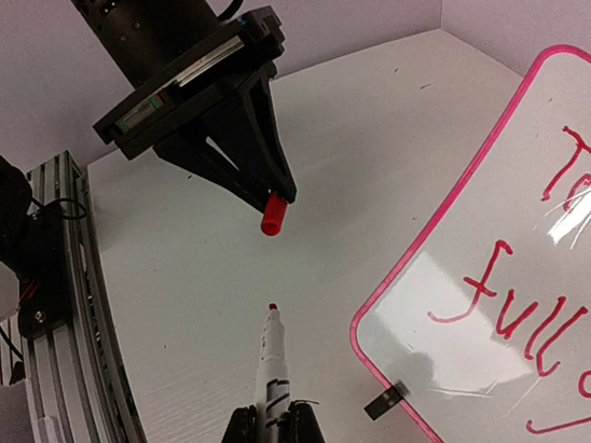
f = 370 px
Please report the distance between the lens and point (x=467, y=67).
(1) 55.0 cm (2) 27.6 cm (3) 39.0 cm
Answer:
1
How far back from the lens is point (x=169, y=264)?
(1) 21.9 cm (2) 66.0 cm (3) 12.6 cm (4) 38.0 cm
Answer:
4
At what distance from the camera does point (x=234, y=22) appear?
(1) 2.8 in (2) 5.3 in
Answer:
2
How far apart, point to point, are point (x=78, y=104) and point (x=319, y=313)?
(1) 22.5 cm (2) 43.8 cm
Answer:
2
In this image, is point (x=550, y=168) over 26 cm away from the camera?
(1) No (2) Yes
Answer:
1
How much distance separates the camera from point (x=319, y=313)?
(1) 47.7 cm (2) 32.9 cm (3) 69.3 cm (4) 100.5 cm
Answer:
2
